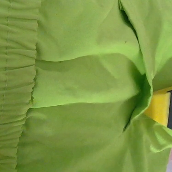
How much lateral travel brings the tool tip in line with the waistband cloth at x=6, y=97? No need to be exact. -> Left 41 mm
How far forward of the tool tip is the waistband cloth at x=6, y=97, along the tool axis? No need to be exact. -> About 15 mm
